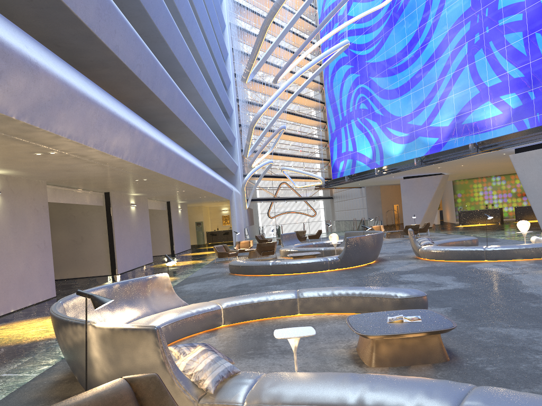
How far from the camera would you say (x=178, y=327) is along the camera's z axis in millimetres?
7097

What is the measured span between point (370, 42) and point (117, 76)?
26.1 m

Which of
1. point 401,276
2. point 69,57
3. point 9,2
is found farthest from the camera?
point 69,57

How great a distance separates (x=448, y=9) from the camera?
89.7ft

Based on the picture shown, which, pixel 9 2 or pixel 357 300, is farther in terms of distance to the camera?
pixel 9 2

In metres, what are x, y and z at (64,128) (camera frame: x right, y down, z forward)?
(-3.49, -1.53, 7.91)

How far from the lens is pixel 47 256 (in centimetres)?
1362

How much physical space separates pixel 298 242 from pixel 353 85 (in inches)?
836

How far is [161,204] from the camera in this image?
29.1 meters

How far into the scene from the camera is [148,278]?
7714 millimetres

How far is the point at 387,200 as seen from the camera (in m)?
50.4

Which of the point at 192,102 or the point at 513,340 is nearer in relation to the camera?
the point at 513,340

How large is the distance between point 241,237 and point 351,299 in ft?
103

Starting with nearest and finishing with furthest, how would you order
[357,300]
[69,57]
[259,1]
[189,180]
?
[357,300] < [69,57] < [189,180] < [259,1]

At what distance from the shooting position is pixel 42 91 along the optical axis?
6.90m

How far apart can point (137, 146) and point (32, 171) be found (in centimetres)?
266

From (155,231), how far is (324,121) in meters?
38.9

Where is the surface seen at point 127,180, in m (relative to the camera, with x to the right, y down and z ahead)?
(-4.80, -1.29, 15.73)

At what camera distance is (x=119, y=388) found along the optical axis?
3104mm

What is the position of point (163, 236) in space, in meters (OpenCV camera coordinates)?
(-6.89, 1.10, 30.14)

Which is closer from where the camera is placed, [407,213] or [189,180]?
[189,180]

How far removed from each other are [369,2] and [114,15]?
3010 cm

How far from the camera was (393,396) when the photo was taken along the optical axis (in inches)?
133
